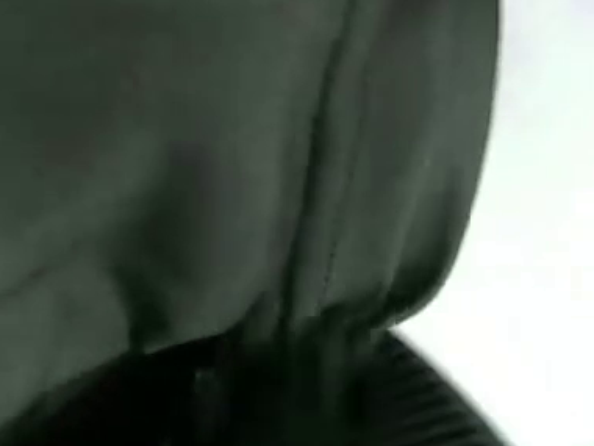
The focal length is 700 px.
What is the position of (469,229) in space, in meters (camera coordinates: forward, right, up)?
(0.121, 0.029, -0.001)

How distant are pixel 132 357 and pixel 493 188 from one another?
6.5cm

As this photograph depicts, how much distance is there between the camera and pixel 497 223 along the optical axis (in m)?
0.123

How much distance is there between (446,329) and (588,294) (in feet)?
0.102

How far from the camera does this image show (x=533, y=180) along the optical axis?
120mm

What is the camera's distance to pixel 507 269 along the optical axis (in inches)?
5.17

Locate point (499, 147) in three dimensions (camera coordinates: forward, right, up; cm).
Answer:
(11.4, 3.1, 1.2)

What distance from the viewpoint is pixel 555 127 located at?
0.115 meters

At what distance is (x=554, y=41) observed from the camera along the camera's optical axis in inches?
4.16

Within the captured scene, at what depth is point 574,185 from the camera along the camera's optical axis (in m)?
0.125

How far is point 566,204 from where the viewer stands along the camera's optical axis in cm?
12.6

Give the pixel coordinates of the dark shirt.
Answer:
[135,147]

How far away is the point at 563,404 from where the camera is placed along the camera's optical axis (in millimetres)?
164
